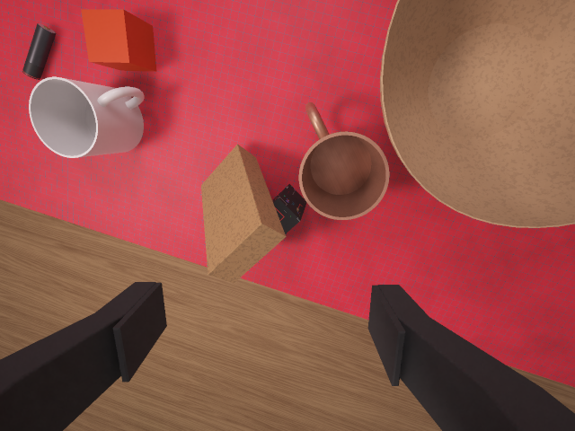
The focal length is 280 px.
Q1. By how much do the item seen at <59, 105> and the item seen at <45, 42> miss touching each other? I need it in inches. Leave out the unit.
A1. 2.6

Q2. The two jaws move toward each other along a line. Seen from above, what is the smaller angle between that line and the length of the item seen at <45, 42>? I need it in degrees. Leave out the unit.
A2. 53

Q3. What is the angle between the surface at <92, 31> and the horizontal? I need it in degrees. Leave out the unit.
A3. 0

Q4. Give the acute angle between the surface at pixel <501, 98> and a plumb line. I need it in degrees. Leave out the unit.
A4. 90

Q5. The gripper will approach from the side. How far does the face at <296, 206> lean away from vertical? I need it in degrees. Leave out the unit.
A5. 0

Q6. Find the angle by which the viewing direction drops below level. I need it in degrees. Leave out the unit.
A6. 70

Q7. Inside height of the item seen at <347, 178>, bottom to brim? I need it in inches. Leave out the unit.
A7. 3.5

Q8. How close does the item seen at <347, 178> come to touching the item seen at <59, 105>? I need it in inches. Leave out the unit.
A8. 7.7

